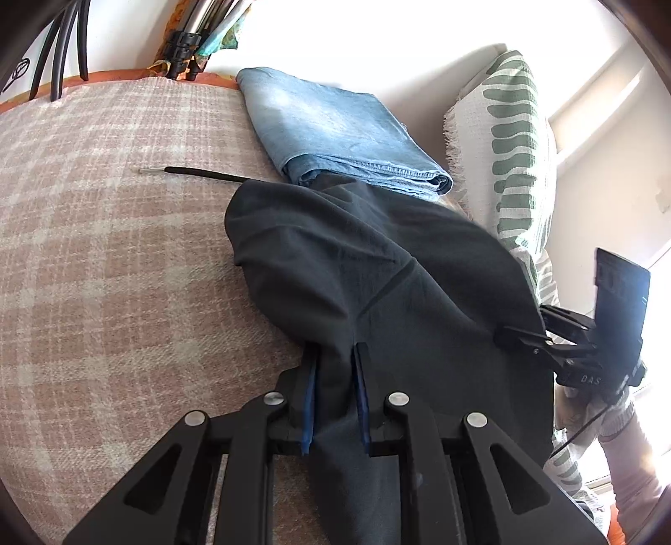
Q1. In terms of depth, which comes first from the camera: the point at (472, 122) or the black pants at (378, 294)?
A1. Should be the black pants at (378, 294).

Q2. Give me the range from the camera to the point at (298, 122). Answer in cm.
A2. About 18.9 cm from the camera.

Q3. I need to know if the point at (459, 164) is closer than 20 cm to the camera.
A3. no

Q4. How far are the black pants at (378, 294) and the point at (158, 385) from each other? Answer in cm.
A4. roughly 10.8 cm

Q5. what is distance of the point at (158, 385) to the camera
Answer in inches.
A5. Somewhere near 3.4 in.

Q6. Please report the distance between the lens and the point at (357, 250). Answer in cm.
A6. Close to 12.0 cm.

